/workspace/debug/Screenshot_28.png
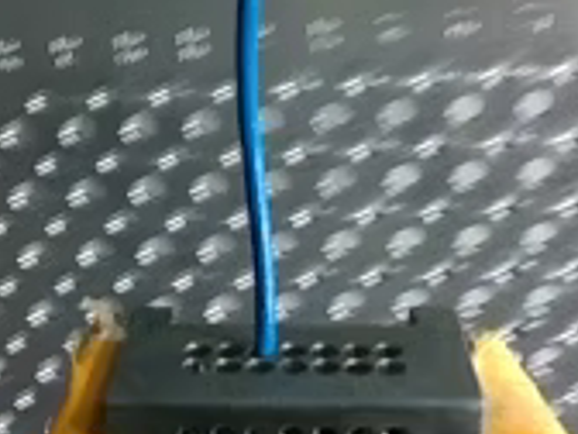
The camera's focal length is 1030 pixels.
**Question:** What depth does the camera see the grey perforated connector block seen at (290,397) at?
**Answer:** 11.0 centimeters

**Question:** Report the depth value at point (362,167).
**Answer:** 31.3 centimeters

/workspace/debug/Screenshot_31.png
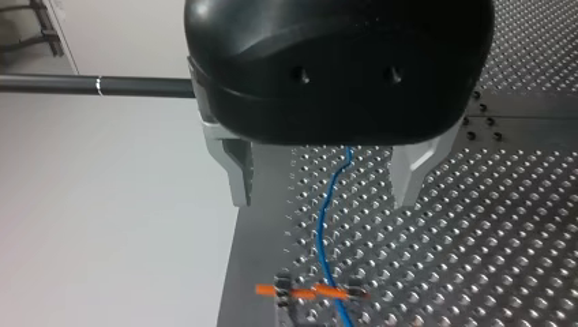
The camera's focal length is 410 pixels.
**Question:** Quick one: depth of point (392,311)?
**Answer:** 32.2 centimeters

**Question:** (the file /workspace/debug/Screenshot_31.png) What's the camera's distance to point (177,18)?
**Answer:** 168.3 centimeters

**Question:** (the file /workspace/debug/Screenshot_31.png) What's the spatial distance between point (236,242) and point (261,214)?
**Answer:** 3.8 centimeters

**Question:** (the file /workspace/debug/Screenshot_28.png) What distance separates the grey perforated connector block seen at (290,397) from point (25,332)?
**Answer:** 24.8 centimeters

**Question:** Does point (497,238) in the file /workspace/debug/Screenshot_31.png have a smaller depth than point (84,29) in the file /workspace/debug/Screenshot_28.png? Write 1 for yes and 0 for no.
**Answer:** 0

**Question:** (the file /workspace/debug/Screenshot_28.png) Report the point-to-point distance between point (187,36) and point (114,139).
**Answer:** 4.0 centimeters

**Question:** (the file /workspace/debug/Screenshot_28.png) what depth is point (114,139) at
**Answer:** 32.2 centimeters

